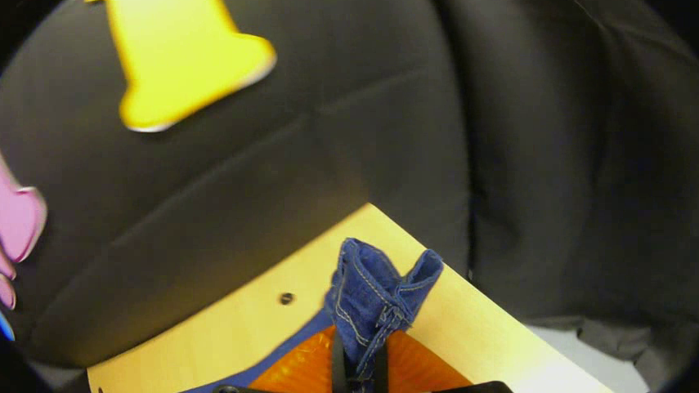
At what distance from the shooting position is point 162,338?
1.144ft

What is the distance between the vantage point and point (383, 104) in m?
0.321

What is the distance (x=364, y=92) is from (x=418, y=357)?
306 mm

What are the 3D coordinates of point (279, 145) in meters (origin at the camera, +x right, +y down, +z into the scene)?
(-0.081, -0.068, 0.289)

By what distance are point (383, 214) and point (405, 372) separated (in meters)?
0.357

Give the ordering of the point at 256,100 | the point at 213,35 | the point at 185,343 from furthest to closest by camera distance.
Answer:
the point at 185,343
the point at 256,100
the point at 213,35

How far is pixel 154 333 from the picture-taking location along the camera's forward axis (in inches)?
13.73

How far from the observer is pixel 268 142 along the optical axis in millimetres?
280

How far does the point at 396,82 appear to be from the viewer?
30.9cm

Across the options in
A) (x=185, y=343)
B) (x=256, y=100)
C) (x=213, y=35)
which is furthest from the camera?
(x=185, y=343)

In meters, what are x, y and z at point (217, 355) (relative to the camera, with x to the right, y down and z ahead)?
(-0.212, 0.282, 0.299)

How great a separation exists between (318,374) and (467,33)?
1.467ft

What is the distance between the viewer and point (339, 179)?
0.370 meters

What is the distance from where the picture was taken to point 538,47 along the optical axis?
23.1 centimetres

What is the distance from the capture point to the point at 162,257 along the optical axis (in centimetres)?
28.5

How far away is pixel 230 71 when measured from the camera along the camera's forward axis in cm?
20.1

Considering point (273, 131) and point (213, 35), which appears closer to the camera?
point (213, 35)

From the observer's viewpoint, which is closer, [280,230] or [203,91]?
[203,91]

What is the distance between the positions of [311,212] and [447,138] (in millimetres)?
271

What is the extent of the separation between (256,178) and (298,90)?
128 mm

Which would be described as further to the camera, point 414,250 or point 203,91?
point 414,250

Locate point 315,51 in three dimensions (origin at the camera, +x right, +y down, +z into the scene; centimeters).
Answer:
(-3.6, -17.9, 24.0)

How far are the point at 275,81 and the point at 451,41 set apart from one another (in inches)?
10.66
